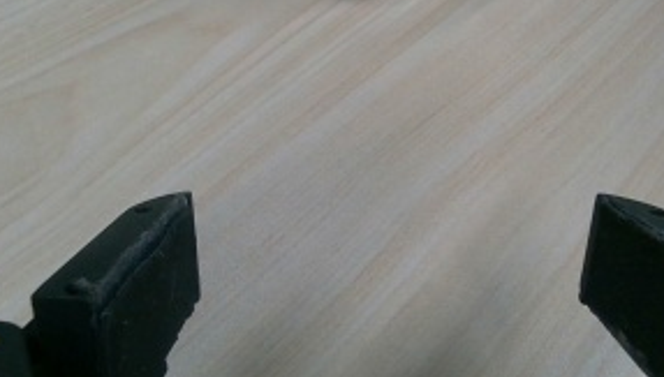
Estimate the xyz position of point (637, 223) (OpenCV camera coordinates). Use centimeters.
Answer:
(4.8, 0.5, 7.6)

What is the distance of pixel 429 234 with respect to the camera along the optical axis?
0.142m

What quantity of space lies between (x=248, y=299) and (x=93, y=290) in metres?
0.072

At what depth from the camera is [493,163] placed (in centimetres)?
15.4

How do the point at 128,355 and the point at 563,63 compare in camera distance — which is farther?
the point at 563,63

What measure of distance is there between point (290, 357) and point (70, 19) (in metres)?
0.141

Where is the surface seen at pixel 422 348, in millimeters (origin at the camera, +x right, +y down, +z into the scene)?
(23, 41, 127)

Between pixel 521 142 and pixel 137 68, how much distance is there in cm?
12.8

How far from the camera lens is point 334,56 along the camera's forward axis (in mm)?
174

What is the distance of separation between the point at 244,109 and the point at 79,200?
55 millimetres

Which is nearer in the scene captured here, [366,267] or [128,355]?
[128,355]

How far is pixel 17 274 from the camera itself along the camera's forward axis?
134mm

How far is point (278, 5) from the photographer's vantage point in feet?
0.606

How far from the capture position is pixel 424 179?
0.495 ft

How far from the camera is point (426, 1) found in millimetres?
189

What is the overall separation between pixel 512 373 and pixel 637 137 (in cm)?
9.1

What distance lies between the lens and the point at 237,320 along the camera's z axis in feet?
0.424

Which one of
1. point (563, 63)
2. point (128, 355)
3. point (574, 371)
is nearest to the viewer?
point (128, 355)

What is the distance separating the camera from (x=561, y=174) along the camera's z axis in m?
0.152

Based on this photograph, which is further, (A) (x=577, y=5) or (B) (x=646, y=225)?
(A) (x=577, y=5)

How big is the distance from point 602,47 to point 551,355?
0.116m

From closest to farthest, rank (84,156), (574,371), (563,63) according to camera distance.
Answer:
(574,371), (84,156), (563,63)

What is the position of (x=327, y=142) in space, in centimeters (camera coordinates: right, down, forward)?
(-0.1, -1.4, 15.7)
